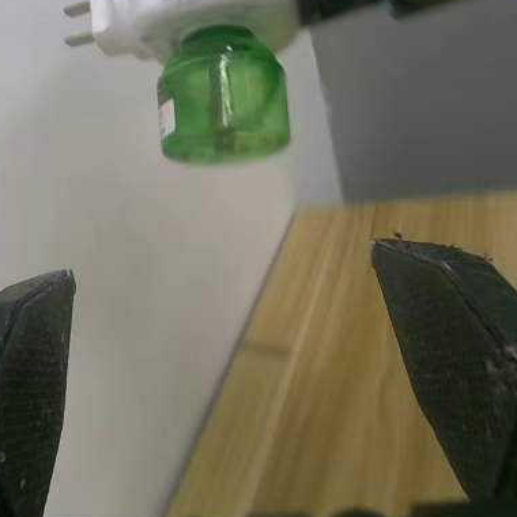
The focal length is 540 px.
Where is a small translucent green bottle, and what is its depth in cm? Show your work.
Location: (223, 105)
Edge pixels: (217, 27), (227, 162)
Apparent size = sqrt((227 - 217)**2 + (162 - 27)**2) = 135 px
Physical size ~ 3.9 cm
Depth = focal length * physical size / apparent size = 540 * 3.9 / 135 = 15.6 cm
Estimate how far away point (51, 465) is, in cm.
8.1
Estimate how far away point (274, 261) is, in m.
0.549
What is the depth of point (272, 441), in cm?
35.4
